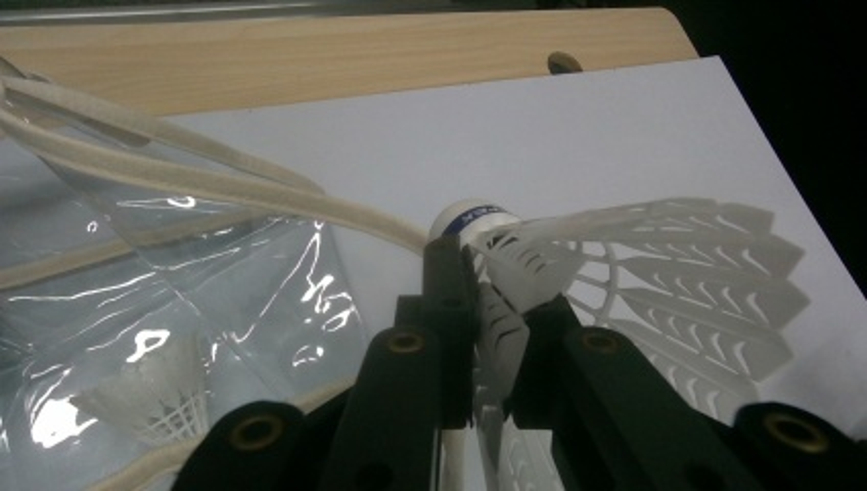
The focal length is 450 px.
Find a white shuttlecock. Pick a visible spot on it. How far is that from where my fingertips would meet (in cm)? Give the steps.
Where the fingertips would meet: at (471, 275), depth ≈ 11.4 cm
White shuttlecock: at (148, 399), depth ≈ 25.3 cm
Ahead = object depth - fingertip depth = 25.3 - 11.4 = 13.9 cm
Right of the fingertips ≈ -17.4 cm
Down from the fingertips ≈ 8.1 cm
Distance = √(ahead² + right² + down²) = √(13.9² + (-17.4)² + 8.1²) = 23.7 cm
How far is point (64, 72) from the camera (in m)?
0.320
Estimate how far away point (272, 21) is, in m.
0.394
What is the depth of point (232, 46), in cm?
37.2
